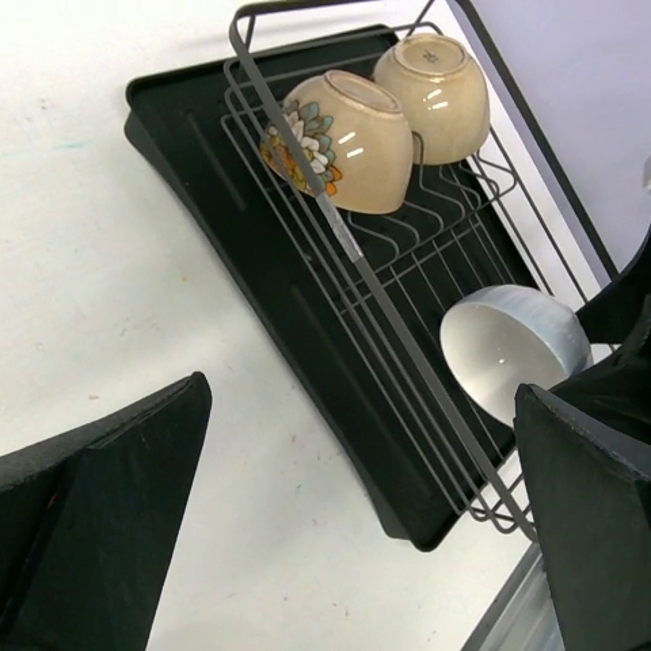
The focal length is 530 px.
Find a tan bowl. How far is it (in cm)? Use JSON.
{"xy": [349, 125], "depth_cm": 34.3}
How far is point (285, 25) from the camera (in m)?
0.502
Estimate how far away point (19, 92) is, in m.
0.363
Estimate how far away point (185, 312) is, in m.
0.396
